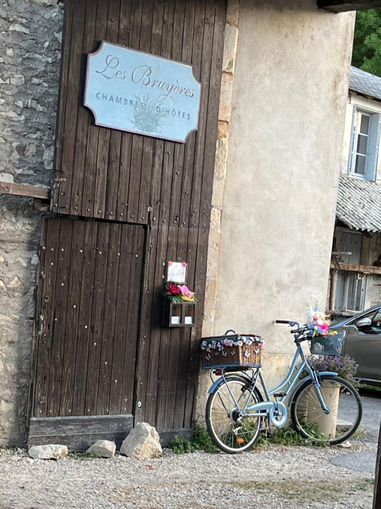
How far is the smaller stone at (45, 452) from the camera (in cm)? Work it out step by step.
Edge pixels: (28, 450), (68, 452)
Physical size ≈ 32.8 cm
Apparent size = √((68 - 28)² + (452 - 450)²) = 40 px
Focal length ≈ 730 px
Depth = focal length · physical size / apparent size = 730 · 32.8 / 40 = 598.6 cm
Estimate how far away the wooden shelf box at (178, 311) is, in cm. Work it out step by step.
Edge pixels: (162, 313), (195, 313)
Physical size ≈ 29.8 cm
Apparent size = 195 - 162 = 33 px
Depth = focal length · physical size / apparent size = 730 · 29.8 / 33 = 659.2 cm
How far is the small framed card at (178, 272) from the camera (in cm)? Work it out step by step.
Edge pixels: (178, 262), (178, 283)
Physical size ≈ 20.3 cm
Apparent size = 283 - 262 = 21 px
Depth = focal length · physical size / apparent size = 730 · 20.3 / 21 = 705.7 cm
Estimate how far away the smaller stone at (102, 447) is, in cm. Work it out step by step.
Edge pixels: (86, 450), (115, 452)
Physical size ≈ 24.5 cm
Apparent size = √((115 - 86)² + (452 - 450)²) = 29 px
Depth = focal length · physical size / apparent size = 730 · 24.5 / 29 = 616.7 cm
